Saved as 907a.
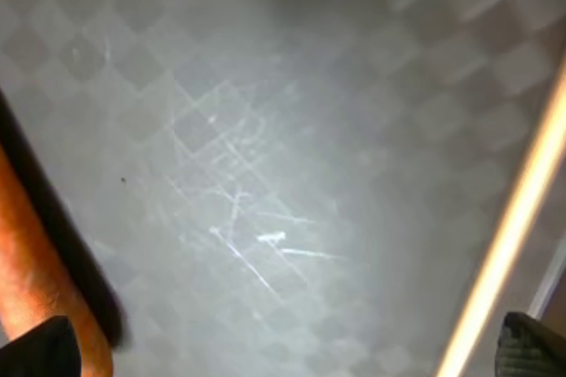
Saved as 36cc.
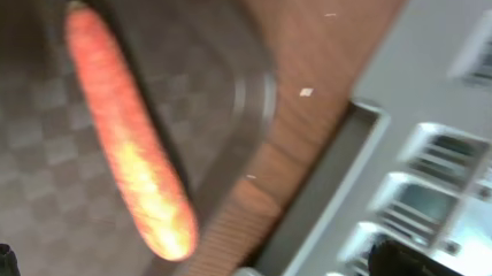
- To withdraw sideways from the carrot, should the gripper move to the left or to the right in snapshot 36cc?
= right
